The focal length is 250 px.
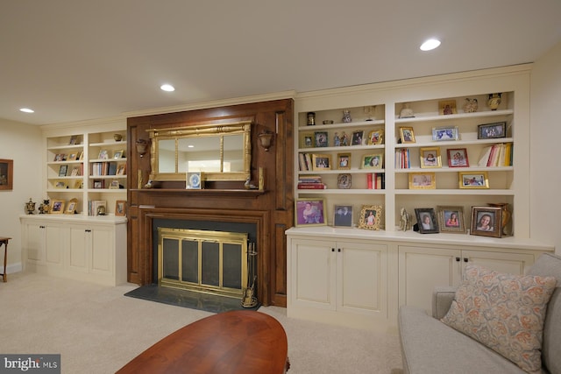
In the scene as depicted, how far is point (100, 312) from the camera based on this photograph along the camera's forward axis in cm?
282

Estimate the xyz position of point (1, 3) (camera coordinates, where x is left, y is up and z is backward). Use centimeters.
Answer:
(164, 108, -149)

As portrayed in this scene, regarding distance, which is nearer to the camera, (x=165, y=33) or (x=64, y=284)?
(x=165, y=33)

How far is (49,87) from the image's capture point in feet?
9.09

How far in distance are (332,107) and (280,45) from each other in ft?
3.80

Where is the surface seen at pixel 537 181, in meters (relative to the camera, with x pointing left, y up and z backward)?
(-2.24, 0.05, -2.20)

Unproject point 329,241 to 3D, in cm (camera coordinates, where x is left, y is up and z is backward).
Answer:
(-51, -56, -263)

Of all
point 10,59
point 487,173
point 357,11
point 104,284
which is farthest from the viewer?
point 104,284

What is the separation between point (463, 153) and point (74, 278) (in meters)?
5.46

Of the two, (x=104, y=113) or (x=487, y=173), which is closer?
(x=487, y=173)

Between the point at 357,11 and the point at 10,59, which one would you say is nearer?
the point at 357,11

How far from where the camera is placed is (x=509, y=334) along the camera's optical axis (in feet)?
4.45

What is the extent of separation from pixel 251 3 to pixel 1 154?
16.5ft

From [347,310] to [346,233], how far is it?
77 cm

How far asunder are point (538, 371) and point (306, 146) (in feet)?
8.41

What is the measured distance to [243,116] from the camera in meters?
3.12

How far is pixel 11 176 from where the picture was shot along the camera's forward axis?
417 centimetres

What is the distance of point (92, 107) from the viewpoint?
3488 mm

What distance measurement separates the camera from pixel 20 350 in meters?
2.15

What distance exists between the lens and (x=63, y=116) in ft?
13.0

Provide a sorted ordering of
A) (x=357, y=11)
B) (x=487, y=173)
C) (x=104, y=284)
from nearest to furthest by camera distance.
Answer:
1. (x=357, y=11)
2. (x=487, y=173)
3. (x=104, y=284)

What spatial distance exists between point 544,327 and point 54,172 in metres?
6.61

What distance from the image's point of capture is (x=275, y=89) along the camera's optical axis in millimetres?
2871
